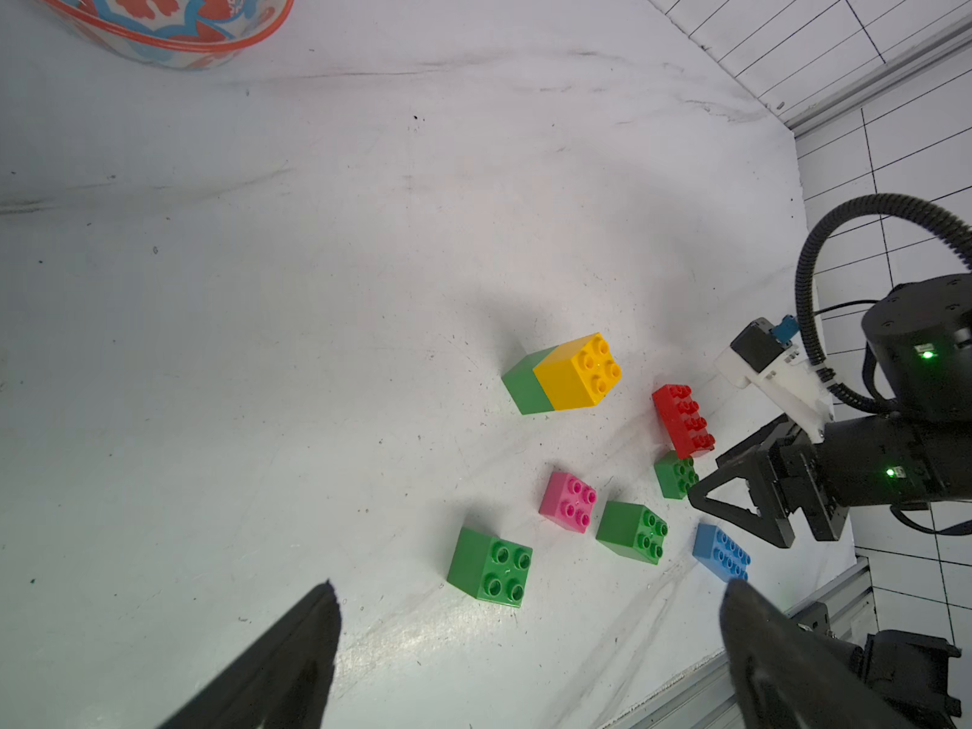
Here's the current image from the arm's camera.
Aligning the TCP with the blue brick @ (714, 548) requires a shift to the right.
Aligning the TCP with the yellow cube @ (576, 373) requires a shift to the right.
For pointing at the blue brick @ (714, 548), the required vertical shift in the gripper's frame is down.
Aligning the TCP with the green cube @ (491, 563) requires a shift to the left.
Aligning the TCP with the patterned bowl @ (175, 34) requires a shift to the left.
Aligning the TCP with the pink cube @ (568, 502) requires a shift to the right.
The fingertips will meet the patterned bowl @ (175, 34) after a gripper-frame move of 16.8 centimetres to the left, 13.4 centimetres up and 18.8 centimetres forward.
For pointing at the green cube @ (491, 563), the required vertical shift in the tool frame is down.
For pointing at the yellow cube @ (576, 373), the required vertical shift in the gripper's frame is down.
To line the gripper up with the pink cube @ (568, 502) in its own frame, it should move 3.9 centimetres to the right and 12.4 centimetres down.
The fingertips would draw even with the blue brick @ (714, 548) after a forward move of 21.1 centimetres.
